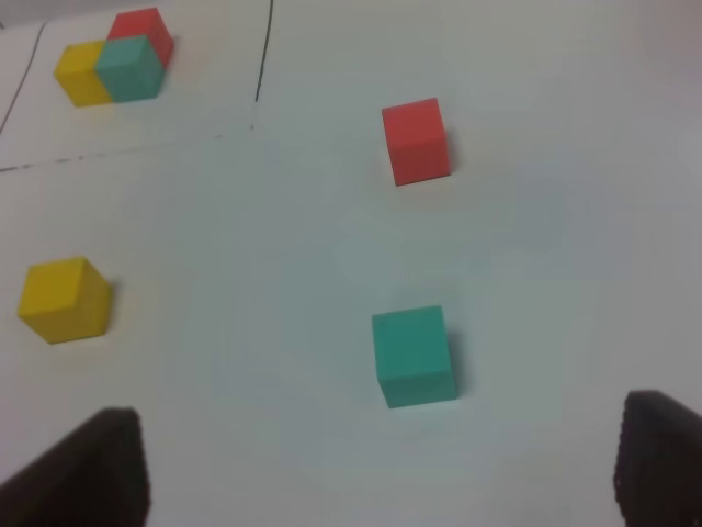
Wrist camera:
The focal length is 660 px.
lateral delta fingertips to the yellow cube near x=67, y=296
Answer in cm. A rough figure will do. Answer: 18 centimeters left.
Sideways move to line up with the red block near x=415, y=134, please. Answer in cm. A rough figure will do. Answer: 4 centimeters right.
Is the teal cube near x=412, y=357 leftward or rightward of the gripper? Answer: Right.
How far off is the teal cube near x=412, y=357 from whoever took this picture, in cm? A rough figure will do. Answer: 35 centimeters.
